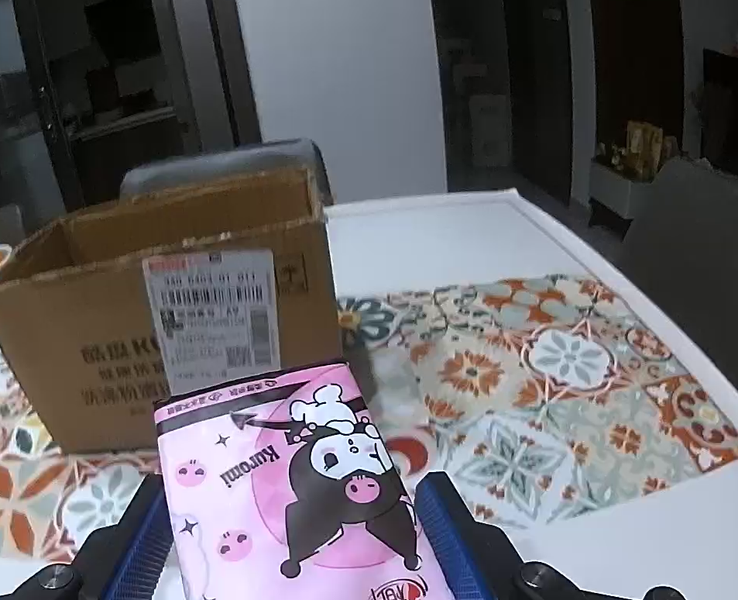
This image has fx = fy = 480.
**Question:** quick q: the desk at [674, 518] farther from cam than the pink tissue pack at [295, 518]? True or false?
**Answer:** true

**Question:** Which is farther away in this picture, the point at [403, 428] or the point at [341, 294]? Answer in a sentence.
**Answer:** Given the point at [403, 428] and the point at [341, 294], the farther one from the lens is the point at [341, 294].

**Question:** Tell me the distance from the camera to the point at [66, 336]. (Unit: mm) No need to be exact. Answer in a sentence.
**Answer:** The picture puts the point at [66, 336] at a depth of 255 millimeters.

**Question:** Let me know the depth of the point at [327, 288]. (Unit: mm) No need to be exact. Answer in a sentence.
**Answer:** From where the picture was taken, the point at [327, 288] is about 271 millimeters away.

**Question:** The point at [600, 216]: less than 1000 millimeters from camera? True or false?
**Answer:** false

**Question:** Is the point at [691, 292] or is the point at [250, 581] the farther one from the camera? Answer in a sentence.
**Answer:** Comparing how far the point at [691, 292] and the point at [250, 581] are from the camera, the farther is the point at [691, 292].

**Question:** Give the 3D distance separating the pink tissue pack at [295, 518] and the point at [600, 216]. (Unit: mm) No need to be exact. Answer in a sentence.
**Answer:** Taking depth into account, the pink tissue pack at [295, 518] and the point at [600, 216] are 2760 millimeters apart.

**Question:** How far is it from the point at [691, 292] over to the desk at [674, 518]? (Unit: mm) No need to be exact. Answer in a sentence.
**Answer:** The distance from the point at [691, 292] to the desk at [674, 518] is 309 millimeters.

